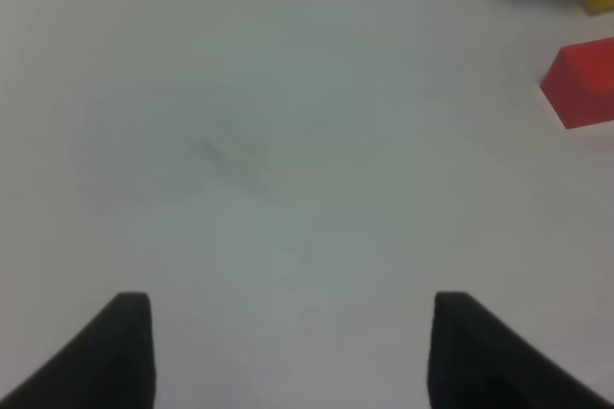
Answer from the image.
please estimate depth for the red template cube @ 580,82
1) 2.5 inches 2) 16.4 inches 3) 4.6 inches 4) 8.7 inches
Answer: 2
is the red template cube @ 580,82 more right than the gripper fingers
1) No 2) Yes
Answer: 2
